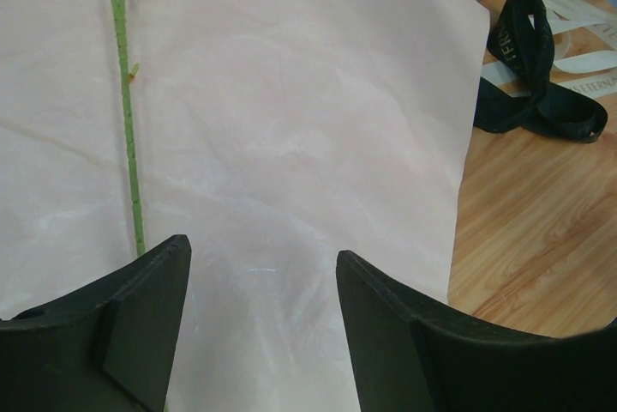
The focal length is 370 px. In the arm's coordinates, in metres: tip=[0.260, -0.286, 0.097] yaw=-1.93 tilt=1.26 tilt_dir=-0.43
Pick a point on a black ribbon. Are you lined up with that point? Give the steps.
Black ribbon: pixel (557, 113)
Spot straight below the gripper: (230, 290)
Offset right in the picture ≈ 0.283 m
Offset up in the picture ≈ 0.168 m
Picture right, in the arm's axes = (cos(yaw), sin(yaw)) = (cos(-1.93), sin(-1.93)) = (-0.352, -0.936)
Picture up, in the arm's axes = (-sin(yaw), cos(yaw)) = (0.936, -0.352)
Move = offset right · picture right + offset up · picture up = 0.283 · (-0.352, -0.936) + 0.168 · (0.936, -0.352) = (0.058, -0.324) m
Goal = tip + move = (0.260, -0.286) + (0.058, -0.324) = (0.318, -0.610) m
Length of the move = √(0.058² + (-0.324)²) = 0.329 m
Lined up (within 0.02 m)? 0.329 ≥ 0.02, so no
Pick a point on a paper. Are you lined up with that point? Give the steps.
Paper: pixel (305, 96)
Spot straight below the gripper: (230, 290)
Offset right in the picture ≈ 0.049 m
Offset up in the picture ≈ 0.148 m
Picture right, in the arm's axes = (cos(yaw), sin(yaw)) = (cos(-1.93), sin(-1.93)) = (-0.352, -0.936)
Picture up, in the arm's axes = (-sin(yaw), cos(yaw)) = (0.936, -0.352)
Move = offset right · picture right + offset up · picture up = 0.049 · (-0.352, -0.936) + 0.148 · (0.936, -0.352) = (0.121, -0.098) m
Goal = tip + move = (0.260, -0.286) + (0.121, -0.098) = (0.381, -0.384) m
Length of the move = √(0.121² + (-0.098)²) = 0.156 m
Lined up (within 0.02 m)? 0.156 ≥ 0.02, so no
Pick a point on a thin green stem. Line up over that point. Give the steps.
Thin green stem: pixel (134, 172)
Spot straight below the gripper: (230, 290)
Offset right in the picture ≈ -0.067 m
Offset up in the picture ≈ 0.070 m
Picture right, in the arm's axes = (cos(yaw), sin(yaw)) = (cos(-1.93), sin(-1.93)) = (-0.352, -0.936)
Picture up, in the arm's axes = (-sin(yaw), cos(yaw)) = (0.936, -0.352)
Move = offset right · picture right + offset up · picture up = -0.067 · (-0.352, -0.936) + 0.070 · (0.936, -0.352) = (0.089, 0.038) m
Goal = tip + move = (0.260, -0.286) + (0.089, 0.038) = (0.349, -0.248) m
Length of the move = √(0.089² + 0.038²) = 0.097 m
Lined up already (within 0.02 m)? 0.097 ≥ 0.02, so no
